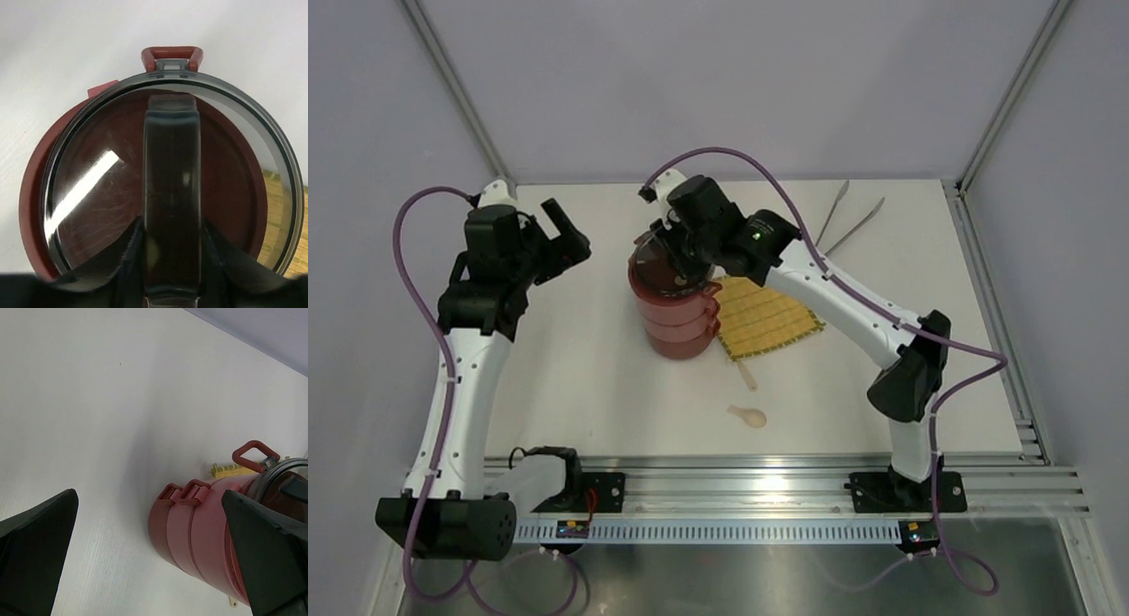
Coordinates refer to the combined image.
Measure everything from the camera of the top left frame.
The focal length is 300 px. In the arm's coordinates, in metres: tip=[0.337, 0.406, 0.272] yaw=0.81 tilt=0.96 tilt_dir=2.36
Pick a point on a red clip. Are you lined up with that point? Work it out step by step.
Red clip: pixel (170, 54)
Going straight down, the gripper lands at: (171, 223)
Gap right in the picture ≈ 0.000 m
Gap up in the picture ≈ 0.101 m
Picture right, in the arm's axes = (cos(yaw), sin(yaw)) = (cos(0.81), sin(0.81)) = (0.689, 0.724)
Picture up, in the arm's axes = (-sin(yaw), cos(yaw)) = (-0.724, 0.689)
Move = gap right * picture right + gap up * picture up = 0.000 * (0.689, 0.724) + 0.101 * (-0.724, 0.689) = (-0.073, 0.070) m
Target = tip + move = (0.337, 0.406) + (-0.073, 0.070) = (0.264, 0.476) m
Length of the move = sqrt((-0.073)^2 + 0.070^2) = 0.101 m
Lined up (within 0.02 m)? 0.101 >= 0.02, so no
